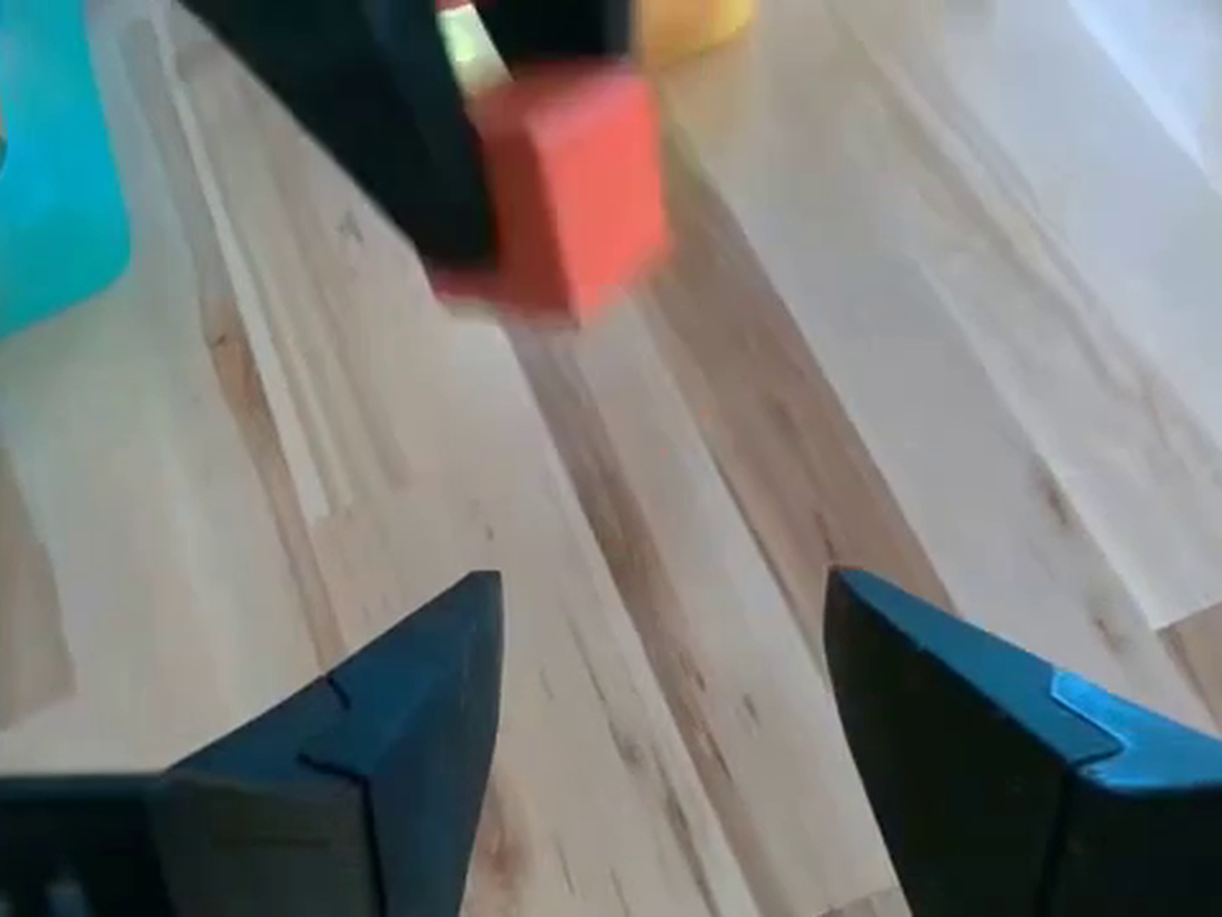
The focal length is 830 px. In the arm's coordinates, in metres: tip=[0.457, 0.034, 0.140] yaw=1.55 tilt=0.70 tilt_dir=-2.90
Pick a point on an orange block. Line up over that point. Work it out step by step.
Orange block: at (568, 118)
Where the gripper would land: (731, 671)
Offset right in the picture ≈ -0.015 m
Offset up in the picture ≈ 0.077 m
Picture right, in the arm's axes = (cos(yaw), sin(yaw)) = (cos(1.55), sin(1.55)) = (0.021, 1.000)
Picture up, in the arm's axes = (-sin(yaw), cos(yaw)) = (-1.000, 0.021)
Move = offset right × picture right + offset up × picture up = -0.015 × (0.021, 1.000) + 0.077 × (-1.000, 0.021) = (-0.077, -0.013) m
New position = tip + move = (0.457, 0.034) + (-0.077, -0.013) = (0.380, 0.021) m
Length of the move = √((-0.077)² + (-0.013)²) = 0.078 m
Lined up to begin with (within 0.02 m)? 0.078 ≥ 0.02, so no
